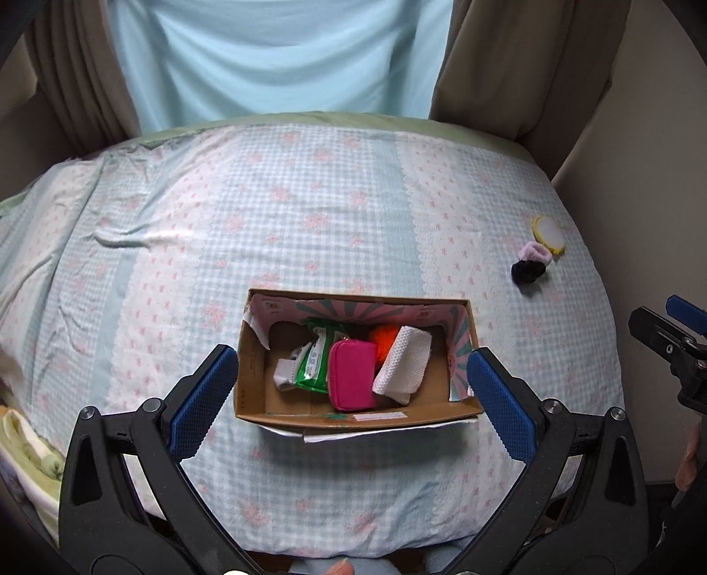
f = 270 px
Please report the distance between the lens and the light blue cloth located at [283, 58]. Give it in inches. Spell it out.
twenty-nine inches
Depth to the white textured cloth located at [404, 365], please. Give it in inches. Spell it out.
thirteen inches
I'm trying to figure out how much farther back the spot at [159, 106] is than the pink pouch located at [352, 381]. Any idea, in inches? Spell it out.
seventeen inches
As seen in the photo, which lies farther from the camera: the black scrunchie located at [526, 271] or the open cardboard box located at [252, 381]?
the black scrunchie
